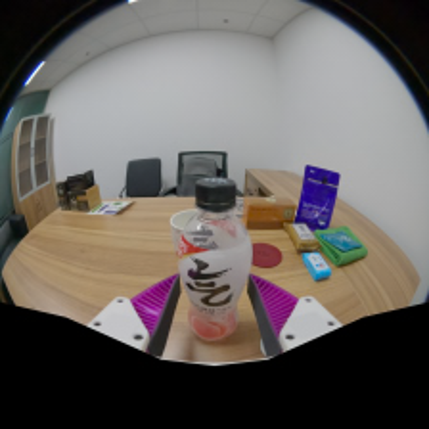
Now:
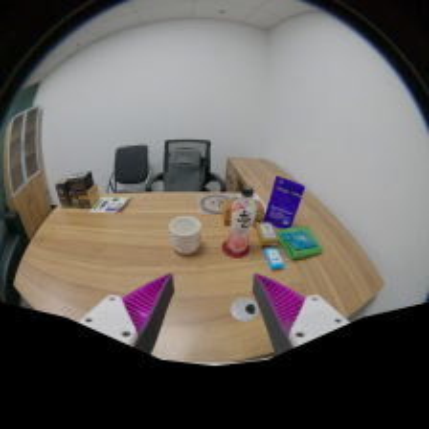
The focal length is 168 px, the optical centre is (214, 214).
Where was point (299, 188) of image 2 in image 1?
[334, 177]
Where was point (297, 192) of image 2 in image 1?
[332, 182]
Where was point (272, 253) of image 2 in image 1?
[314, 258]
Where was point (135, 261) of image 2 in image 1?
[122, 268]
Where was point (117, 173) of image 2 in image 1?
[129, 187]
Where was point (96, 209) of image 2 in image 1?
[95, 212]
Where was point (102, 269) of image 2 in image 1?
[81, 273]
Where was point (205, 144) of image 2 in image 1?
[221, 155]
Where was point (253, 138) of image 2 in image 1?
[271, 151]
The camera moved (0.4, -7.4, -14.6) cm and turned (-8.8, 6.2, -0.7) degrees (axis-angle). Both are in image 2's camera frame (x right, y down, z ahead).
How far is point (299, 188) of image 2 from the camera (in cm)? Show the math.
In image 1: (334, 177)
Lens distortion: too large to triangulate
Depth by eye: about 56.0 cm
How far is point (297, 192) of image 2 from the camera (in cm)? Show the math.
In image 1: (332, 182)
Lens distortion: too large to triangulate
Depth by eye: about 56.9 cm
